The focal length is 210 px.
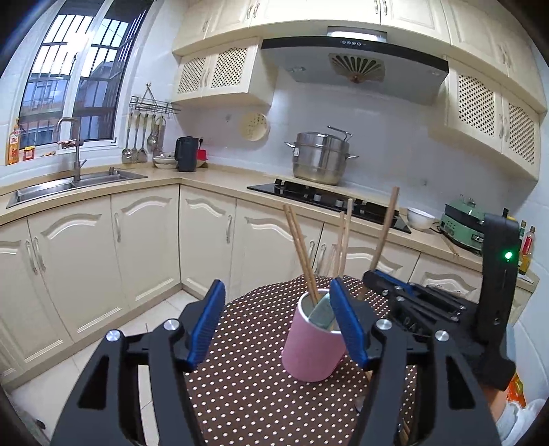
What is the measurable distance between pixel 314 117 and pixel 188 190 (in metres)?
0.914

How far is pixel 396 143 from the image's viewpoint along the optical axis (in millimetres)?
1064

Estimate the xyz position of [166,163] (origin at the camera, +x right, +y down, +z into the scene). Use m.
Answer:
(-0.786, -0.474, 1.308)

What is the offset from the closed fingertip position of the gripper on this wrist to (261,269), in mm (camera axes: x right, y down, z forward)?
(-68, 152, 848)

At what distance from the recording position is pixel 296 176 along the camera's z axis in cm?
103.2

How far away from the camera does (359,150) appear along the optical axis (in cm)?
118.1

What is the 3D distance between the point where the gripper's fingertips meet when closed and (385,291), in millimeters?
105

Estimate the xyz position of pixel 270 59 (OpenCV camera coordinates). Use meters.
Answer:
(-0.038, -1.153, 1.094)

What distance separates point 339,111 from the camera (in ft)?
3.816

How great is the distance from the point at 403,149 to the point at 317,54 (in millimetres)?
742

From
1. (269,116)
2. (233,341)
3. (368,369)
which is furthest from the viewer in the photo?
(269,116)

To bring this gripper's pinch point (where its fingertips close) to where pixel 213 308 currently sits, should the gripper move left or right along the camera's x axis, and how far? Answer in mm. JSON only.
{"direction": "left", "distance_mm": 31}

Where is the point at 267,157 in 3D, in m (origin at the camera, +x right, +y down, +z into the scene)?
(-0.062, -0.512, 1.452)

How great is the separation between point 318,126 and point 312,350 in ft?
4.384

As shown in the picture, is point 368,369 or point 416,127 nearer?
point 368,369

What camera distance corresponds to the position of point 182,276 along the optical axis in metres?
1.293

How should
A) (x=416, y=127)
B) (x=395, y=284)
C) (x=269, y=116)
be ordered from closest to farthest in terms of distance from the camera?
(x=395, y=284)
(x=416, y=127)
(x=269, y=116)

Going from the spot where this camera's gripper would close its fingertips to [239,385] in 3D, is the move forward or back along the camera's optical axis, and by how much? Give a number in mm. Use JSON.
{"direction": "forward", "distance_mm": 81}

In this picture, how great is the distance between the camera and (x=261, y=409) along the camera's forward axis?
0.182 meters

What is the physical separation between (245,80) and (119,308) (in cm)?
149.4

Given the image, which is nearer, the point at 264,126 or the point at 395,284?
the point at 395,284

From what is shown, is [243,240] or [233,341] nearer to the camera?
[233,341]

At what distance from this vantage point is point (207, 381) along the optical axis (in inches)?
8.08

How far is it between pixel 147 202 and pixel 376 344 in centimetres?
110.9

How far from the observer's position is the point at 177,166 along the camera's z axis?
4.163 ft

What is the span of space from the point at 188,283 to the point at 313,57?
154.3 cm

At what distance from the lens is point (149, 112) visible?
3.890ft
